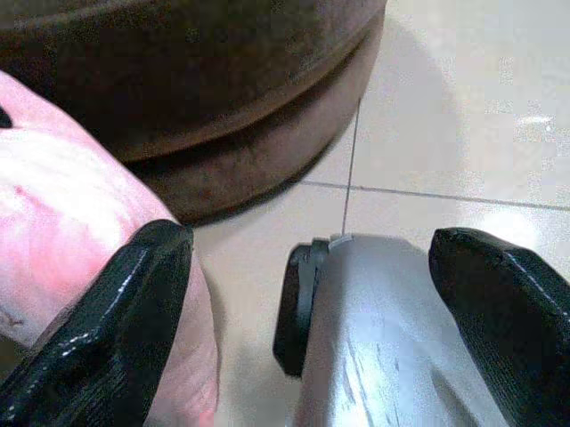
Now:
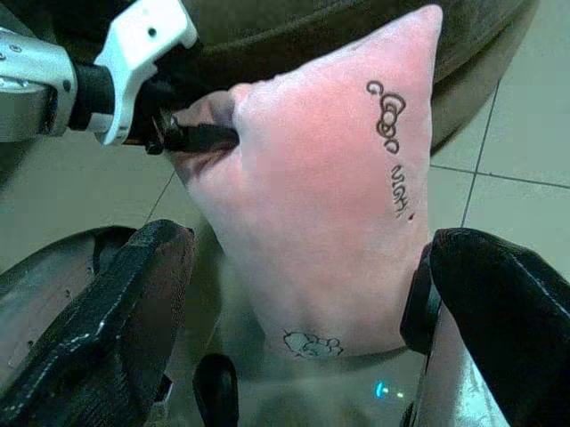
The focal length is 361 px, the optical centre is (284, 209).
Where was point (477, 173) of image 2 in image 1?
[350, 187]
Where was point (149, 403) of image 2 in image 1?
on the gripper
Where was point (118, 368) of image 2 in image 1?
on the gripper
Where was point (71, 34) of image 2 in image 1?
out of view
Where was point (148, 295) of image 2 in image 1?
on the gripper
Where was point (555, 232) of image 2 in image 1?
[422, 237]
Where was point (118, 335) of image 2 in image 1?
on the gripper
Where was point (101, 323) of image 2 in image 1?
on the gripper
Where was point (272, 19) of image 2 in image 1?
out of view
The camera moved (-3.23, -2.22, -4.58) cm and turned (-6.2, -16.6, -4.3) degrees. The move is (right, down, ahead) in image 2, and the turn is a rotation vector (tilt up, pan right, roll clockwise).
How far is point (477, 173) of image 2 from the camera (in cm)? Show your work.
In image 1: (350, 187)
Lens distortion: small
With the camera's turn undone = (350, 187) rotated by (6.2, 16.6, 4.3) degrees = (473, 153)
Shift in y = 153 − 173 = -20 px
Pixels from centre = 153 − 209 = -56 px
Depth = (focal length × move down − pixels from centre × move ahead) / shift = (361 × (-2.22) − (-56) × (-4.58)) / (-20) = (-801.42 − 256.48) / (-20) = -1057.9 / (-20) = 52.9 cm
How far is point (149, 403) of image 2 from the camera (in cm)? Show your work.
In image 1: it moves with the camera, so can't triangulate
Depth by eye ≈ 7.2 cm
